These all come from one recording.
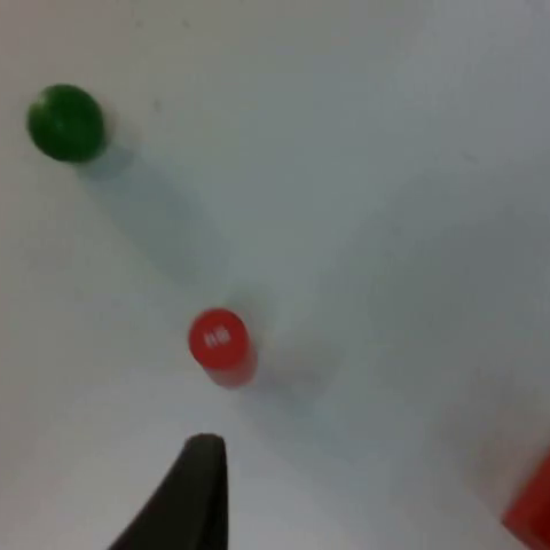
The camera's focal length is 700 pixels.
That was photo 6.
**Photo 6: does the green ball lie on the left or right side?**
left

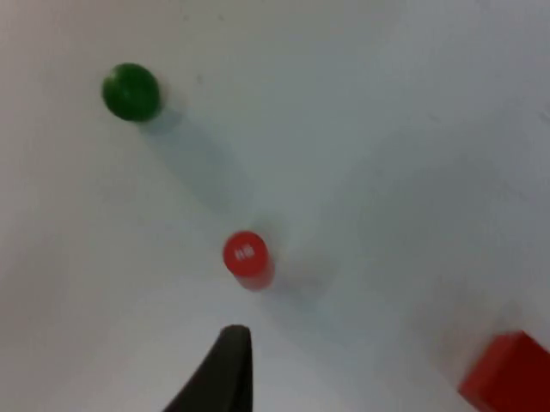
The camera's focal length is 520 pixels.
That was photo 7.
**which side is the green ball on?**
left

